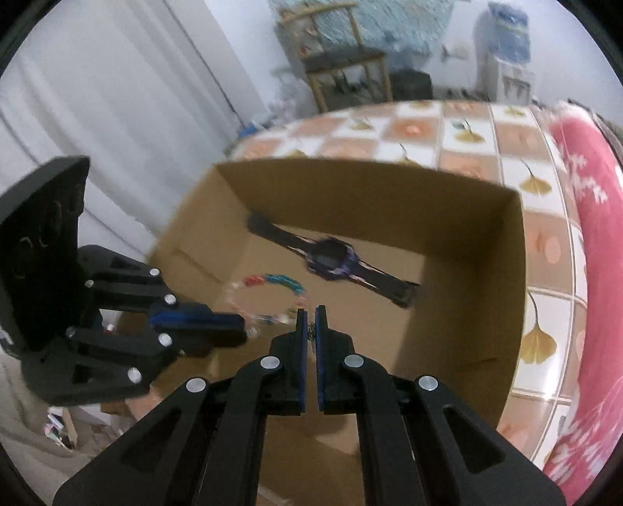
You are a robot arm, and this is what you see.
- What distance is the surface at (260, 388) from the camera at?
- The depth is 6.8 cm.
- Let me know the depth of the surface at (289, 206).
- Estimated at 26.9 cm.
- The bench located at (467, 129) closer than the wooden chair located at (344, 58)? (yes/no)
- Yes.
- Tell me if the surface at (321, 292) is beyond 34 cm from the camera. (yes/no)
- No.
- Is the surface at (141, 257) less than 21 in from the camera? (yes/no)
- No.
